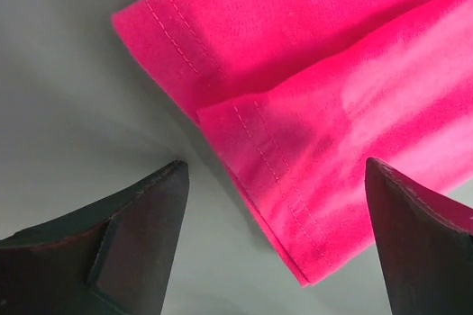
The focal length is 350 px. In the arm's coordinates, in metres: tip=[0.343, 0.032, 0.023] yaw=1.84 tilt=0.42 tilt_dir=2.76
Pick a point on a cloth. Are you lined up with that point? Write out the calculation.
Cloth: at (386, 32)
Going straight down, the gripper lands at: (274, 168)
Error right in the image ~ 0.044 m
Error up in the image ~ 0.054 m
Image right, in the arm's axes = (cos(yaw), sin(yaw)) = (cos(1.84), sin(1.84)) = (-0.266, 0.964)
Image up, in the arm's axes = (-sin(yaw), cos(yaw)) = (-0.964, -0.266)
Move = error right * image right + error up * image up = 0.044 * (-0.266, 0.964) + 0.054 * (-0.964, -0.266) = (-0.064, 0.028) m
Target = tip + move = (0.343, 0.032) + (-0.064, 0.028) = (0.279, 0.060) m
Length of the move = sqrt((-0.064)**2 + 0.028**2) = 0.070 m
Lined up (within 0.02 m)? 0.070 >= 0.02, so no
